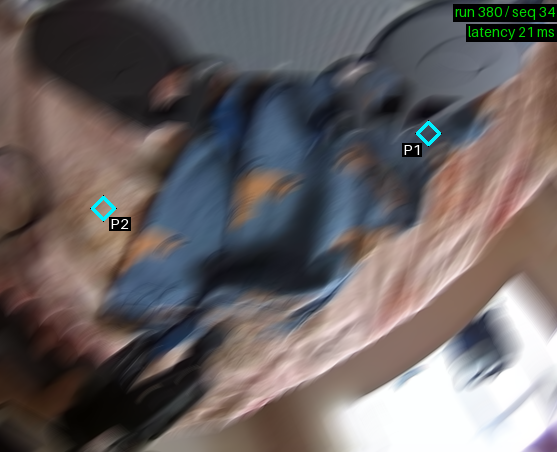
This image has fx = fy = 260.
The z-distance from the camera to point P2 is 14.2 cm.
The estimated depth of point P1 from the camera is 19.1 cm.
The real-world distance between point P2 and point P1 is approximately 25.8 cm.
